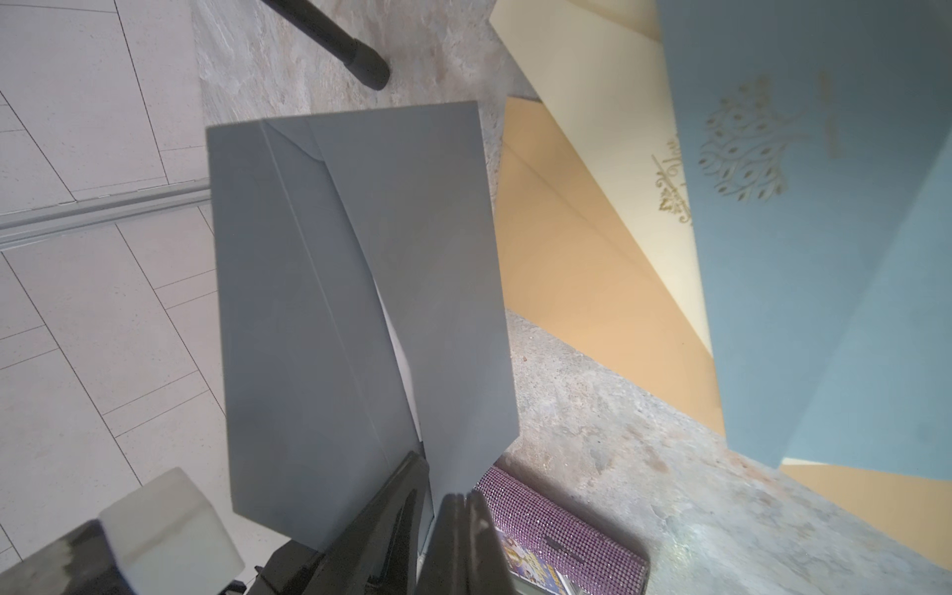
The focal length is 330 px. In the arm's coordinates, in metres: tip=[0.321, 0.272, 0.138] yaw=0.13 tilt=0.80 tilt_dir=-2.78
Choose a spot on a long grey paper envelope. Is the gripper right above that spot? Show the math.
Long grey paper envelope: at (365, 221)
Going straight down, the gripper lands at: (637, 317)
Gap right in the picture: about -0.089 m
Gap up in the picture: about 0.045 m
Picture right, in the arm's axes = (cos(yaw), sin(yaw)) = (cos(0.13), sin(0.13)) = (0.992, 0.130)
Picture up, in the arm's axes = (-sin(yaw), cos(yaw)) = (-0.130, 0.992)
Move = gap right * picture right + gap up * picture up = -0.089 * (0.992, 0.130) + 0.045 * (-0.130, 0.992) = (-0.094, 0.033) m
Target = tip + move = (0.321, 0.272) + (-0.094, 0.033) = (0.227, 0.305) m
Distance to move = sqrt((-0.094)^2 + 0.033^2) = 0.100 m
Lined up (within 0.02 m)? 0.100 >= 0.02, so no
